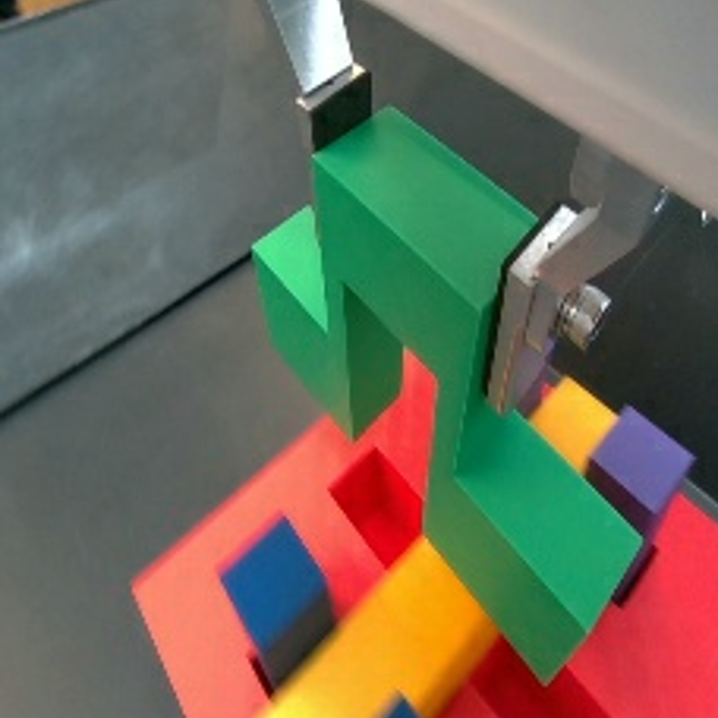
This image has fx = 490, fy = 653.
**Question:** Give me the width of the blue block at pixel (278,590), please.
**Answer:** About 1.2 in

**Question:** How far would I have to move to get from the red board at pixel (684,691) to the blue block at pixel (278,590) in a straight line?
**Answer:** About 6.7 in

